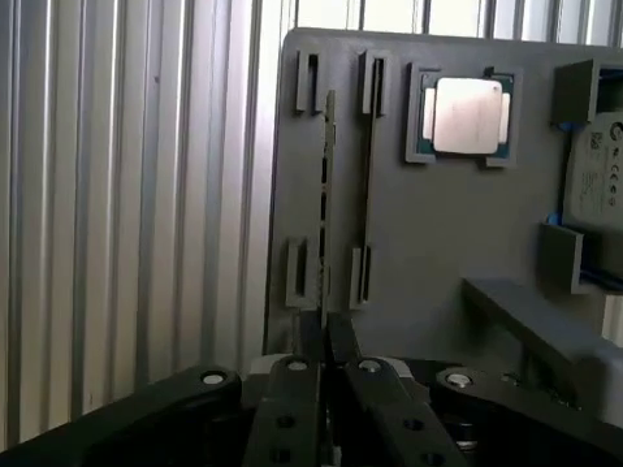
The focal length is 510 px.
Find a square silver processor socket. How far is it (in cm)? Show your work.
Position in the image: (466, 108)
Edges: (424, 116), (509, 116)
Size in pixels = 509 - 424 = 85 px
Real size ≈ 4.9 cm
Distance = focal length × real size / size in pixels = 510 × 4.9 / 85 = 29.4 cm
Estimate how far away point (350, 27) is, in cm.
30.8
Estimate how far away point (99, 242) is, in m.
0.311
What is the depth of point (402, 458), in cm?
7.3
